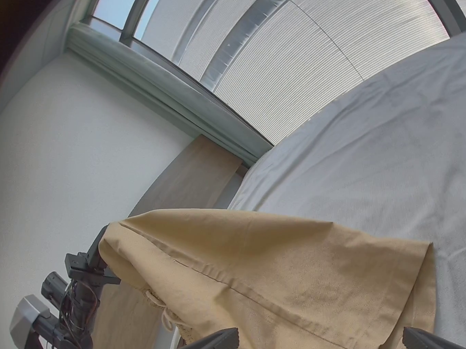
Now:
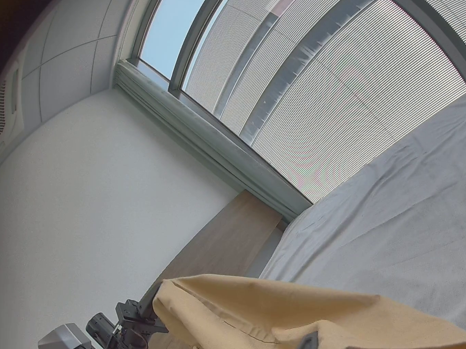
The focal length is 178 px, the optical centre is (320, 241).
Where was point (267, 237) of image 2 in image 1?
[226, 183]
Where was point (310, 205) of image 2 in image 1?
[272, 147]
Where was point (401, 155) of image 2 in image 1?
[367, 90]
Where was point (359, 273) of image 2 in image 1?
[309, 201]
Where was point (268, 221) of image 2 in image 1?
[227, 166]
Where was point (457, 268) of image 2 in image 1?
[411, 183]
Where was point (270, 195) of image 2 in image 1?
[229, 138]
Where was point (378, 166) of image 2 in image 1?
[342, 102]
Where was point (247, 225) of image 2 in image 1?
[204, 172]
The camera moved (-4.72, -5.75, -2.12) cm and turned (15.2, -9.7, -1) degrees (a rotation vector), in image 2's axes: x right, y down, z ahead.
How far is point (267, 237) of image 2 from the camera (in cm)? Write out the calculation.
Same point in image 1: (226, 183)
Lens distortion: too large to triangulate
Depth ≈ 128.8 cm
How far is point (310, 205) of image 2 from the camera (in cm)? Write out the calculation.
Same point in image 1: (272, 147)
Lens distortion: too large to triangulate
Depth ≈ 134.7 cm
